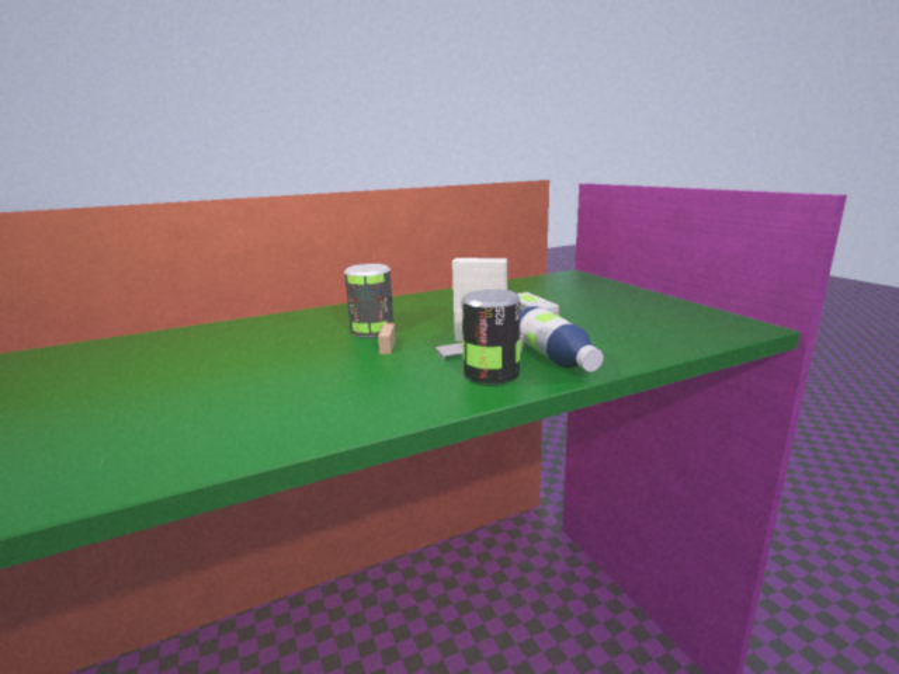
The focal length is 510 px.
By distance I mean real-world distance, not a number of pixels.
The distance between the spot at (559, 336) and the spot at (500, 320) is 4.0 in.
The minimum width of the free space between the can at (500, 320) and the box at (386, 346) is 5.3 in.
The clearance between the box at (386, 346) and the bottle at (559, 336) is 7.4 in.
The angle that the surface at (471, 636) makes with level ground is 0 degrees.
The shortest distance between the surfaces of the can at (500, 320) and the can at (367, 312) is 7.8 in.
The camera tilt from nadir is 71 degrees.
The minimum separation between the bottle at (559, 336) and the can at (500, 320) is 1.7 in.
